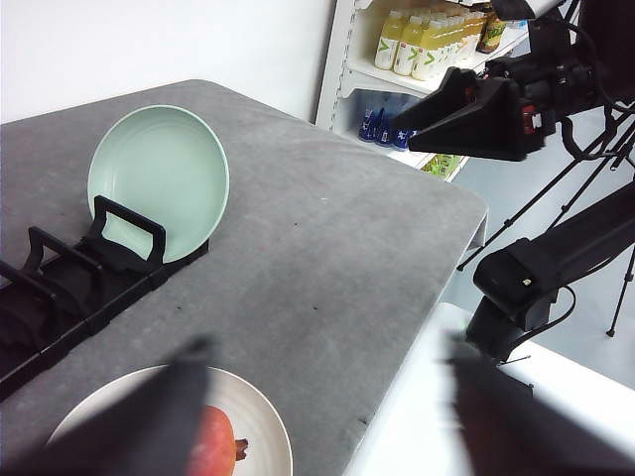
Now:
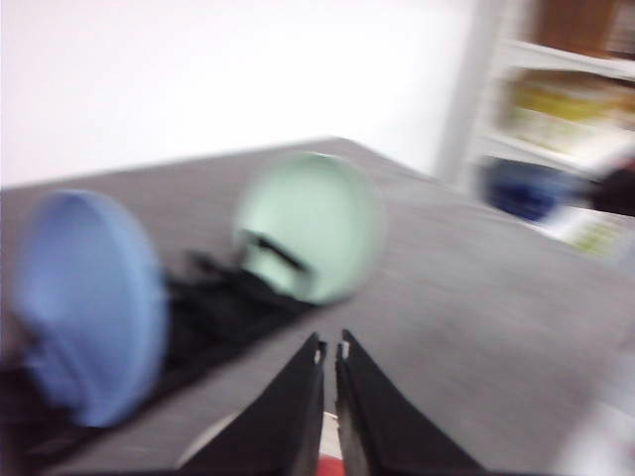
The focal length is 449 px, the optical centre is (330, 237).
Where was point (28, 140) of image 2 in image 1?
out of view
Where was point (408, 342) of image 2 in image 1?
[267, 280]
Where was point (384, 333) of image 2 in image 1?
[243, 276]
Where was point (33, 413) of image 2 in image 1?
out of view
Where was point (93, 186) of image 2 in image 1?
out of view
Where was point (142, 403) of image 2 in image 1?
out of view
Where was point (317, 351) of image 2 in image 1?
on the gripper
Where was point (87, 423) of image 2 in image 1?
out of view
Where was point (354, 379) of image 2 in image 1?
on the gripper
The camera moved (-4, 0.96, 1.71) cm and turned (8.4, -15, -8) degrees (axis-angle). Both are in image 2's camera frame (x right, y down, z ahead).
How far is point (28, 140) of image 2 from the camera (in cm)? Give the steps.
Match in image 1: out of view, so can't triangulate
Estimated depth ≈ 70.2 cm
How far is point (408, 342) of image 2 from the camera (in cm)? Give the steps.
Match in image 1: (267, 280)
Lens distortion: small
Without the rotation = (267, 280) rotated by (-8.4, 15, 8) degrees = (375, 347)
Shift in x = 375 - 408 = -33 px
Pixels from centre = 375 - 330 = 45 px
Depth = (focal length * move right - pixels from centre * move ahead) / shift = (449 * (-4) - 45 * 1.71) / (-33) = (-1796 - 76.95) / (-33) = -1872.95 / (-33) = 56.8 cm
